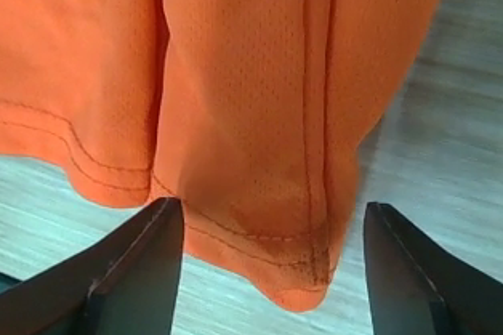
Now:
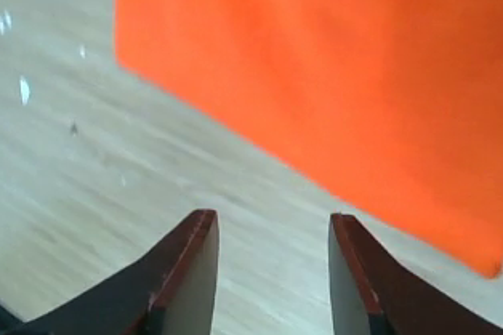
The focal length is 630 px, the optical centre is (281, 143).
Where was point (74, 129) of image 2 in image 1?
out of view
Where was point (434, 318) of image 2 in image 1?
on the gripper
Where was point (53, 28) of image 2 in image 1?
out of view
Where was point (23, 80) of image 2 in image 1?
out of view
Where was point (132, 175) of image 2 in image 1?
out of view
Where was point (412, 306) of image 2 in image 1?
on the gripper
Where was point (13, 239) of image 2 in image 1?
out of view
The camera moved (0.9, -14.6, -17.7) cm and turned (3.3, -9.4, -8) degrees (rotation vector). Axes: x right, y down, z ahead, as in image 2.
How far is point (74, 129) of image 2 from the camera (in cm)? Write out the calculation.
Same point in image 1: out of view, so can't triangulate
Depth ≈ 37.5 cm
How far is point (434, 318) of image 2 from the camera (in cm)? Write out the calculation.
Same point in image 1: it moves with the camera, so can't triangulate
Depth ≈ 8.0 cm
